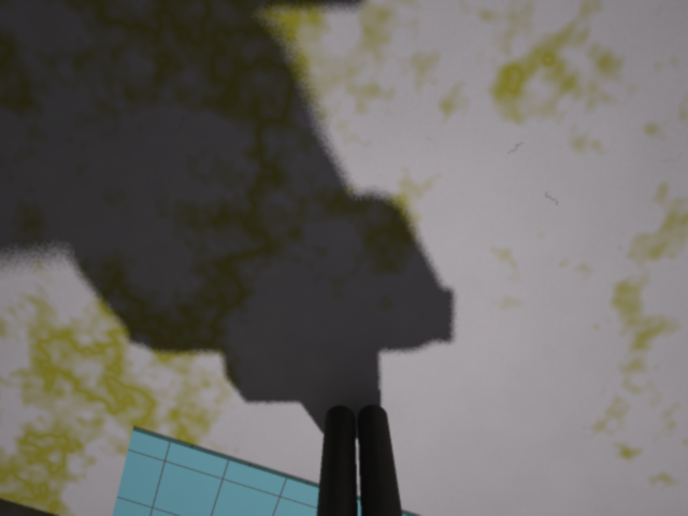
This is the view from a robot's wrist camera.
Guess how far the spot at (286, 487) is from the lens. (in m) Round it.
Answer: 0.13
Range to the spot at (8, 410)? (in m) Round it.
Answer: 0.13
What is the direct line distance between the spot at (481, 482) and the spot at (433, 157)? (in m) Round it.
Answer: 0.10
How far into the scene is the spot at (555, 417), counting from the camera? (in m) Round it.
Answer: 0.12
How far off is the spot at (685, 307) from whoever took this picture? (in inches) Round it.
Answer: 4
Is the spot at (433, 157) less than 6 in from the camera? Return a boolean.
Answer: true
